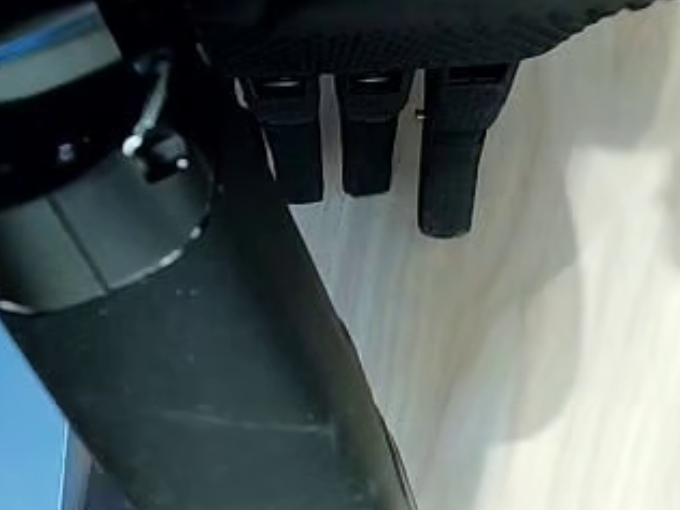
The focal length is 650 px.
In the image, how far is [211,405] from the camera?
0.068 meters

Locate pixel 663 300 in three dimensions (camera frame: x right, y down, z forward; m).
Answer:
(0.069, 0.010, 0.144)

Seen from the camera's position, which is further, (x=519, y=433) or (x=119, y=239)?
(x=519, y=433)

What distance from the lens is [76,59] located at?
5.4 centimetres

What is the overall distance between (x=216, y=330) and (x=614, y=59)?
11.4 centimetres

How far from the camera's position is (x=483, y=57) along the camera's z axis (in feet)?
0.253

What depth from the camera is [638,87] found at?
0.138 metres

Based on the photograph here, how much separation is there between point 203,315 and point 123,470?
0.024 metres

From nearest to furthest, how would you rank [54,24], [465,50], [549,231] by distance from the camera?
1. [54,24]
2. [465,50]
3. [549,231]

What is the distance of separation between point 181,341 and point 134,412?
1.1cm

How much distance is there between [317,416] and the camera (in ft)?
0.248

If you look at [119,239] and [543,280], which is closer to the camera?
[119,239]

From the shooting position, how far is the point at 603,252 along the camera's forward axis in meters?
0.150

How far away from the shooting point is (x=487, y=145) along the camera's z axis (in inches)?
6.36

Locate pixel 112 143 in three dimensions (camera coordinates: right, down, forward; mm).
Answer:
(-19, -9, 52)

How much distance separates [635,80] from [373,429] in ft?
0.319

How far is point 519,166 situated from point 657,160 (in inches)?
1.16

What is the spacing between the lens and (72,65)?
54mm

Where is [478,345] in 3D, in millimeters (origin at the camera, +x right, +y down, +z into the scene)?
(36, 24, 175)

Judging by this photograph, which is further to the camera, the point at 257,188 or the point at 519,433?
the point at 519,433

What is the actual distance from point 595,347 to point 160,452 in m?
0.116

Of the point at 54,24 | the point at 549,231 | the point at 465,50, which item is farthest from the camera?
the point at 549,231

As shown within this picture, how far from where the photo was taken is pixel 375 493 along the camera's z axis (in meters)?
0.088
